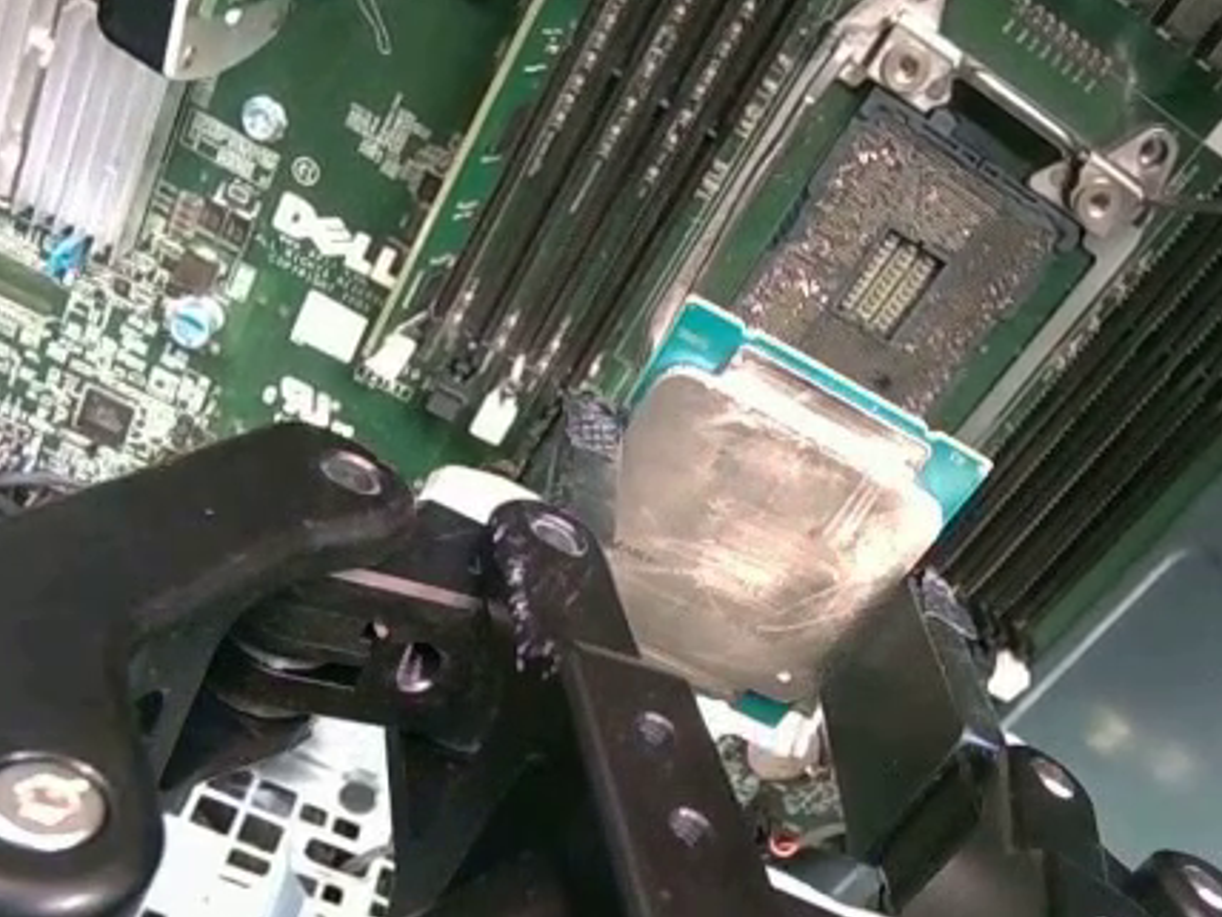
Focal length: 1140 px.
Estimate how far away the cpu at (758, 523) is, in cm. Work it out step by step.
True span: about 4.0 cm
Endpoints: (621, 443), (880, 594)
Apparent span = sqrt((880 - 621)^2 + (594 - 443)^2) = 300 px
Distance from the camera = focal length * true span / apparent span = 1140 * 4.0 / 300 = 15.2 cm
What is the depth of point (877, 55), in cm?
20.2
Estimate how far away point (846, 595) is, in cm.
15.0
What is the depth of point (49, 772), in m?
0.062
